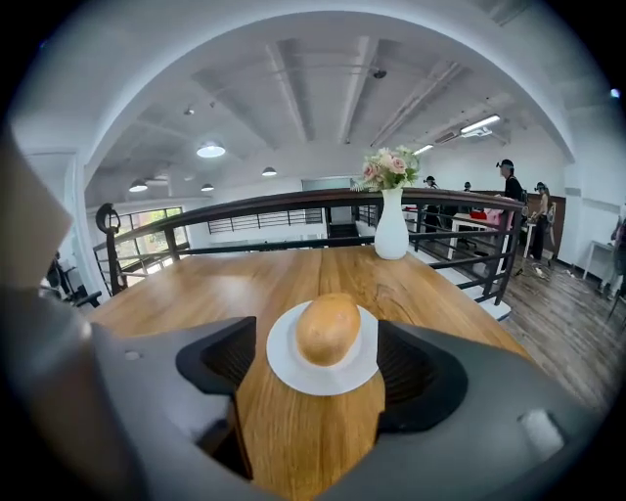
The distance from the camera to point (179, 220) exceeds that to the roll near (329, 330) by 0.53m.
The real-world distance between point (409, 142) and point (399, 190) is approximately 5.61m.
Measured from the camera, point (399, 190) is 0.35m away.
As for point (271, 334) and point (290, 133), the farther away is point (290, 133).
